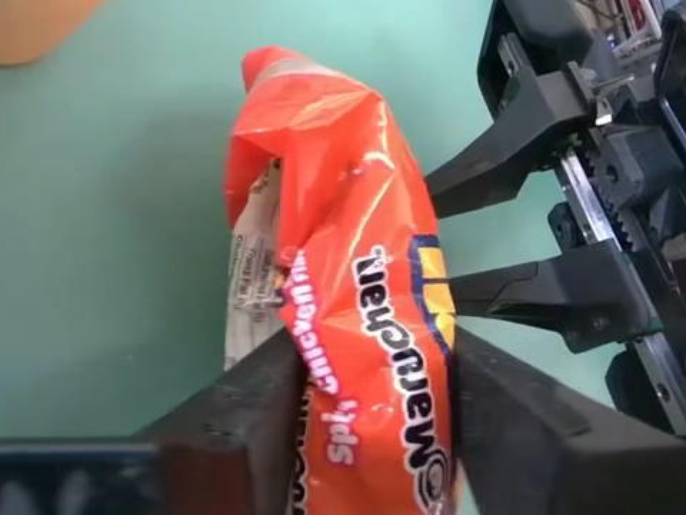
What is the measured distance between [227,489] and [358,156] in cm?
6.4

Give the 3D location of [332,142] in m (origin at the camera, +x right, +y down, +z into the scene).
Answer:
(-0.002, -0.022, 0.090)

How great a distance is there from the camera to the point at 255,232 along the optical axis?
10.1 centimetres

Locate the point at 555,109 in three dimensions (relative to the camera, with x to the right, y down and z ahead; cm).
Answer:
(7.2, -5.0, 15.8)

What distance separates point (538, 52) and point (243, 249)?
144mm

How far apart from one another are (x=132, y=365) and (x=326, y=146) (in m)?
0.07

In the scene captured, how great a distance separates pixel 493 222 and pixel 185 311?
0.20m

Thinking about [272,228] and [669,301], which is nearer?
[272,228]

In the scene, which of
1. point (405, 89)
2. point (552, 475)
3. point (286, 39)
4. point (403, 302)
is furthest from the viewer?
point (405, 89)

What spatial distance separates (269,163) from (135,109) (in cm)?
4.9

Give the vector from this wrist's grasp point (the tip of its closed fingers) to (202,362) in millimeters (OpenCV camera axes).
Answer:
(-43, 7, 9)

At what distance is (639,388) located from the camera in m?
0.17

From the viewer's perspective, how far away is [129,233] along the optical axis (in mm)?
112

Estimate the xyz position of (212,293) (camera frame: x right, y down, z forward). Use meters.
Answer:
(-0.036, 0.010, 0.126)

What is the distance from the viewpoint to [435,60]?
10.25 inches

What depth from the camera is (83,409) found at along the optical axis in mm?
96

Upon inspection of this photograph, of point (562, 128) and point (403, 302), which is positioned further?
point (562, 128)

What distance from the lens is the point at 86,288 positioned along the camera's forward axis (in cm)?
10.2

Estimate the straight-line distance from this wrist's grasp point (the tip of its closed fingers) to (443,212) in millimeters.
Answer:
87

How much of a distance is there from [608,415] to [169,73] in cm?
13.2

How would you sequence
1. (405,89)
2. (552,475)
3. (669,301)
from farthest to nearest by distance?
(405,89) → (669,301) → (552,475)

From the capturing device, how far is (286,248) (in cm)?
8.8

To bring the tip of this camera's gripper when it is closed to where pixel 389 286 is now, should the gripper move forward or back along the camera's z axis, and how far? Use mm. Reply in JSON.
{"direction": "back", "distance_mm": 25}

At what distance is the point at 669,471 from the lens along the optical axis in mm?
43

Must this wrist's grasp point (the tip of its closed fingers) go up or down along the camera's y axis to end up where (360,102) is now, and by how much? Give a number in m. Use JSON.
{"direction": "up", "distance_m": 0.051}

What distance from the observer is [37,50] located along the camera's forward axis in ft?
0.34

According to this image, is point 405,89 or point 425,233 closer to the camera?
point 425,233
